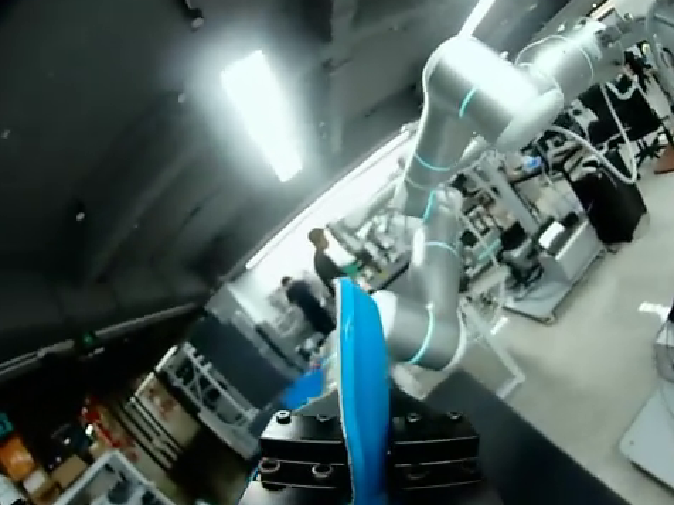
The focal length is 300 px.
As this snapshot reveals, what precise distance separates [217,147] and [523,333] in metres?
3.304

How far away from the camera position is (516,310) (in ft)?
5.934

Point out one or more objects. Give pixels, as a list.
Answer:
- blue insole (363,402)

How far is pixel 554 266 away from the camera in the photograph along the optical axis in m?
1.553

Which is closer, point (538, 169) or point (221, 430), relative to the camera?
point (538, 169)

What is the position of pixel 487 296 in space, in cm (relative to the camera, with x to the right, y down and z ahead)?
(135.5, 37.9, 244.1)

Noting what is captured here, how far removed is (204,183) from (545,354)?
3719mm

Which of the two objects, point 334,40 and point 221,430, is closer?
point 334,40

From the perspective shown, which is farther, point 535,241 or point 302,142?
point 302,142

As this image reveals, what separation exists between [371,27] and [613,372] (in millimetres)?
3350

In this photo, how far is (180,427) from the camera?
307.5 centimetres

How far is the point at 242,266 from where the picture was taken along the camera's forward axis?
5014mm

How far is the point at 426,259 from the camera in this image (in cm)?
51.3

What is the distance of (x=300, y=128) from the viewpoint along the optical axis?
3.471 metres

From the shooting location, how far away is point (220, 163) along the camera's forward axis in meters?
3.239

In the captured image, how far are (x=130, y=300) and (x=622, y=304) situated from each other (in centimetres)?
528.5

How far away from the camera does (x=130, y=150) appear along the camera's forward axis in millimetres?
2057

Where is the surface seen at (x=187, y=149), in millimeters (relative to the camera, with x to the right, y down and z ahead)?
(-1516, -1061, 2632)
